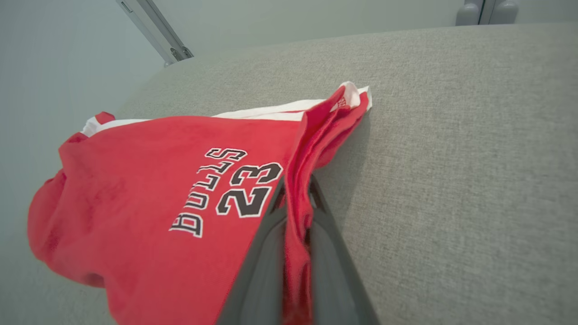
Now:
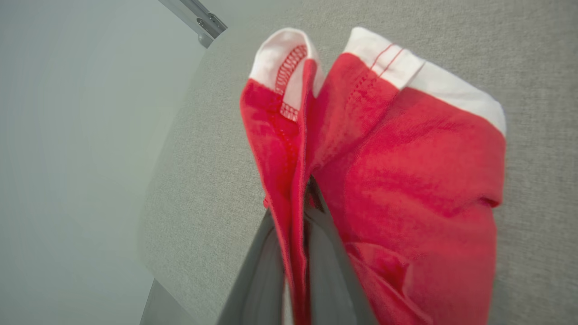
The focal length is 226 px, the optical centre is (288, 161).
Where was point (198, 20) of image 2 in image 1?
[172, 49]
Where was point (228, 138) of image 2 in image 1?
hidden
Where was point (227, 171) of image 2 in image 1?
hidden
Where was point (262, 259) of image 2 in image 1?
on the gripper
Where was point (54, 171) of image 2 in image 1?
out of view
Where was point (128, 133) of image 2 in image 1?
[53, 137]
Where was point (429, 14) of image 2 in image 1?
[325, 81]
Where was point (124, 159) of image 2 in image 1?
[38, 164]
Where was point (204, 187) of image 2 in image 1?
hidden
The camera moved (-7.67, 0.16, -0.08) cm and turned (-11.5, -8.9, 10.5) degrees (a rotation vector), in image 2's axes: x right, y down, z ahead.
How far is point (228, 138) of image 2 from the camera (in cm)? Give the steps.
Same point in image 1: hidden, so can't triangulate
Estimated depth ≈ 29.8 cm
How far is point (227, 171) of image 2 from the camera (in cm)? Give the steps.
Same point in image 1: hidden, so can't triangulate
Estimated depth ≈ 27.9 cm
